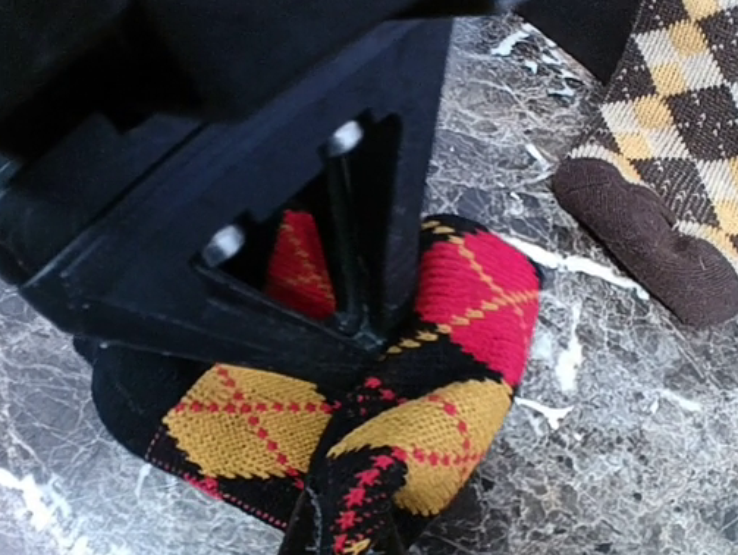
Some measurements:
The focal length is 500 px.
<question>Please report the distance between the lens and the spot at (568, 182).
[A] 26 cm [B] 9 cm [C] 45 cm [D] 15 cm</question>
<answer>D</answer>
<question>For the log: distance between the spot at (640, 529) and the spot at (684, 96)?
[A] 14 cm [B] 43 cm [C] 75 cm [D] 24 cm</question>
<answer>A</answer>
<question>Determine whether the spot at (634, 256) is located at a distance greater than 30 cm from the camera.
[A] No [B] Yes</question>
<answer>A</answer>
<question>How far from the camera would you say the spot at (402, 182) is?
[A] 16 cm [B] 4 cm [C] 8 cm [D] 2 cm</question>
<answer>C</answer>
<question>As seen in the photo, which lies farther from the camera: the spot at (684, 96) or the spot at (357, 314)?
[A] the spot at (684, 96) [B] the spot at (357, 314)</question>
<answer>A</answer>
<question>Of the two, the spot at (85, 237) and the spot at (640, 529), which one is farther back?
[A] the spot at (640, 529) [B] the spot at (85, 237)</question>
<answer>A</answer>
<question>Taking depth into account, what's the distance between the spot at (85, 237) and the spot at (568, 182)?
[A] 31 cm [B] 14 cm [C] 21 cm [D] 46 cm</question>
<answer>B</answer>
